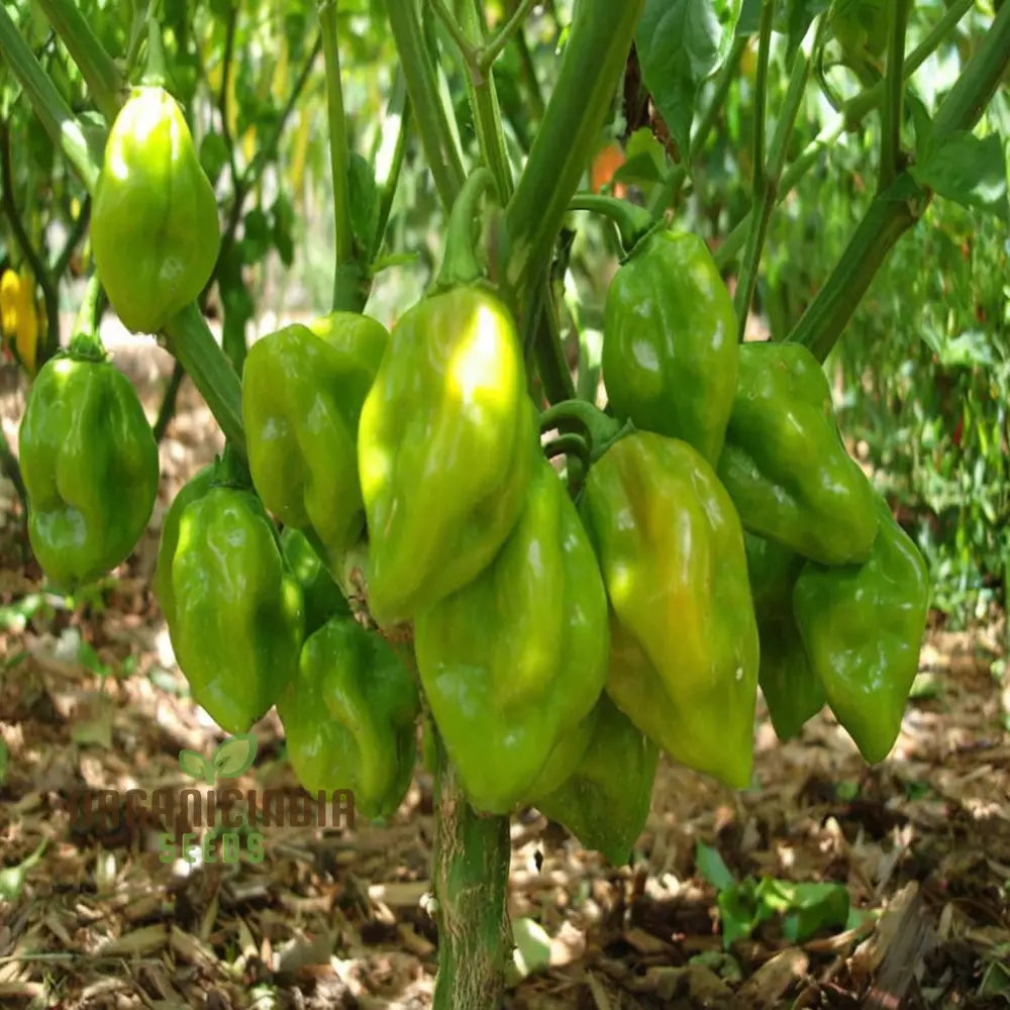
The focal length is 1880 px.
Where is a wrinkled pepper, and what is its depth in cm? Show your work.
Pixel: (517, 649)
Edges: (475, 807), (560, 480)
Span in the image = √((560 - 475)² + (807 - 480)²) = 338 px
Real span ≈ 5.1 cm
Depth = focal length × real span / span in the image = 1880 × 5.1 / 338 = 28.4 cm
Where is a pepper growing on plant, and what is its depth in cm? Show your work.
Pixel: (442, 435)
Edges: (410, 617), (483, 169)
Span in the image = √((483 - 410)² + (617 - 169)²) = 454 px
Real span ≈ 6.7 cm
Depth = focal length × real span / span in the image = 1880 × 6.7 / 454 = 27.7 cm
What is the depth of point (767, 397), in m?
0.32
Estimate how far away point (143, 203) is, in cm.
32.2
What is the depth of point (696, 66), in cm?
30.0
